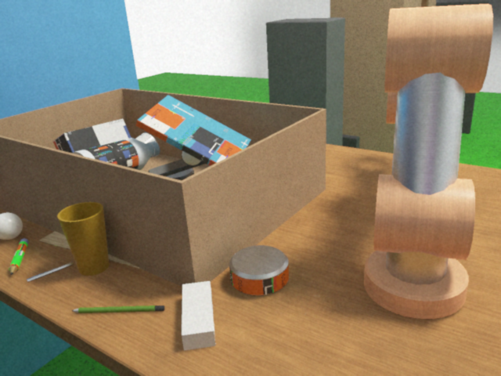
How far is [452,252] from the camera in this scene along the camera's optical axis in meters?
0.525

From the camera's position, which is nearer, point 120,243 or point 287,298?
point 287,298

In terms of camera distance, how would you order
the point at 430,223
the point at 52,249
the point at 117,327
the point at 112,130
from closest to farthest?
the point at 430,223 → the point at 117,327 → the point at 52,249 → the point at 112,130

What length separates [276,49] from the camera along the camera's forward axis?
1914mm

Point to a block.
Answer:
[197, 316]

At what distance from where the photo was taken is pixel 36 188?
2.646 feet

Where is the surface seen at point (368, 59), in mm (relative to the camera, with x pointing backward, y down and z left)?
(-2311, -668, -611)

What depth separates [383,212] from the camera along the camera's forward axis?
1.740 ft

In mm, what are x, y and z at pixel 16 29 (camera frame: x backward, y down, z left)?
(-1176, -419, 619)

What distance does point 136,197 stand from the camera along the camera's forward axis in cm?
63.3

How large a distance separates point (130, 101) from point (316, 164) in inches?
22.59

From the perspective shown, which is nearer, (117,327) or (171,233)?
(117,327)

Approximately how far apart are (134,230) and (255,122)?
0.401 metres

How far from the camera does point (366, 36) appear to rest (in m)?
2.273

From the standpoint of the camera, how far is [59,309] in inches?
24.28

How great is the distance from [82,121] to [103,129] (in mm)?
135

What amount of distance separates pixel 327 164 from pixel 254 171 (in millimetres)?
402

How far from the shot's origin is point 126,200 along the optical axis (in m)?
0.651
